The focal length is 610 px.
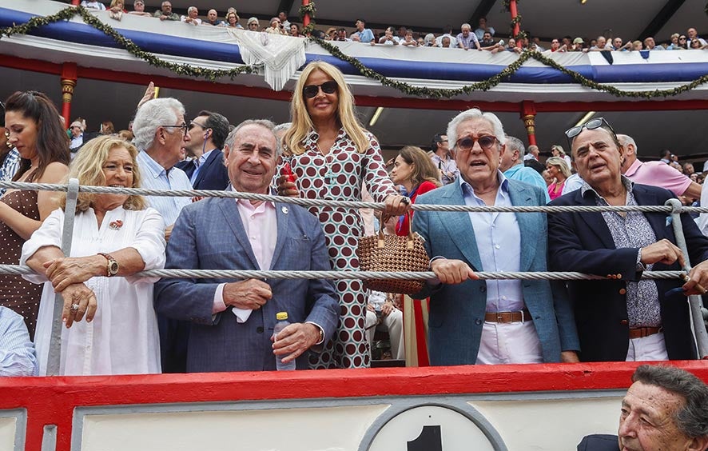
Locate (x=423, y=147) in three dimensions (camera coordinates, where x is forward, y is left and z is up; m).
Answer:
(15.46, -1.74, 1.97)

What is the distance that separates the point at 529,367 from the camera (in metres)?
1.99

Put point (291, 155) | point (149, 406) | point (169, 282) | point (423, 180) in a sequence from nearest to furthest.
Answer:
point (149, 406)
point (169, 282)
point (291, 155)
point (423, 180)

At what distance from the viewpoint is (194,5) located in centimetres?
1521

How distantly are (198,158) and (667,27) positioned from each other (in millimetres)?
17114

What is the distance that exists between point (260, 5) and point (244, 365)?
49.1ft

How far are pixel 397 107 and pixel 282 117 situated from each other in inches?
99.2

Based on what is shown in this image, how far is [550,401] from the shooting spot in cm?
198

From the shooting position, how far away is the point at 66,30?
991cm

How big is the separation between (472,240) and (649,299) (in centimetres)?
69

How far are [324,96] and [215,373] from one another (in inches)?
54.1

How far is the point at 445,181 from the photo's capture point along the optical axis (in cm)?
755

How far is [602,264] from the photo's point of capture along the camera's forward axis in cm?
218

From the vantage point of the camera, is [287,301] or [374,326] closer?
[287,301]

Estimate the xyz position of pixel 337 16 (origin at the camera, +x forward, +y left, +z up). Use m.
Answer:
(16.22, 0.43, 5.53)

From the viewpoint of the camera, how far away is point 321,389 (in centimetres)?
182

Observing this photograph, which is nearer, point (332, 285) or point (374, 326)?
point (332, 285)

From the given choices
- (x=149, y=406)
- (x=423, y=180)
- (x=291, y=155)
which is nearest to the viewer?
(x=149, y=406)

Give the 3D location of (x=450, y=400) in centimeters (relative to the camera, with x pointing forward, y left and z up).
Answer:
(190, -30, -54)

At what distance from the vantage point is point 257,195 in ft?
6.49

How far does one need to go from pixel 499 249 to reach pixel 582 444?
0.77 metres

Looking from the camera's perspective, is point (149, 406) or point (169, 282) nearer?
point (149, 406)

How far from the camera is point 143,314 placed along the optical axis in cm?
203
